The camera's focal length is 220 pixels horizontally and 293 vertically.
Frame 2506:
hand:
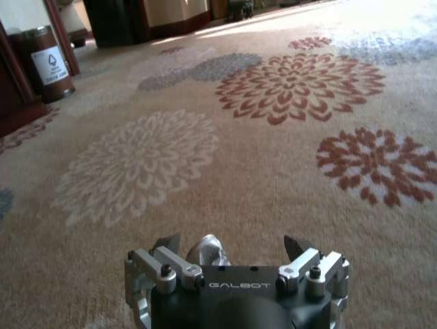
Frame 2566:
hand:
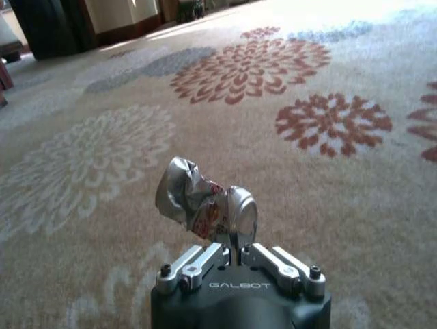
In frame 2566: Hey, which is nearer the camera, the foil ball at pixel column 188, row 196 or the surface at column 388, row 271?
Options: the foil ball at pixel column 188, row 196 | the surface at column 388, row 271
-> the foil ball at pixel column 188, row 196
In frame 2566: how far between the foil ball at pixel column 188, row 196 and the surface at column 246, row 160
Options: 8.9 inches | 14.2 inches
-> 8.9 inches
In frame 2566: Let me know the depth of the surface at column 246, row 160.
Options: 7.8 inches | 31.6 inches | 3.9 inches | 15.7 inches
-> 15.7 inches
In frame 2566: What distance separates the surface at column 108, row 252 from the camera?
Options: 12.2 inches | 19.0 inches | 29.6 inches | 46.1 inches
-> 12.2 inches
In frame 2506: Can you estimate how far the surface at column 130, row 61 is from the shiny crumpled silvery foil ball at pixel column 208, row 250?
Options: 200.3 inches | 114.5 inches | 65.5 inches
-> 65.5 inches
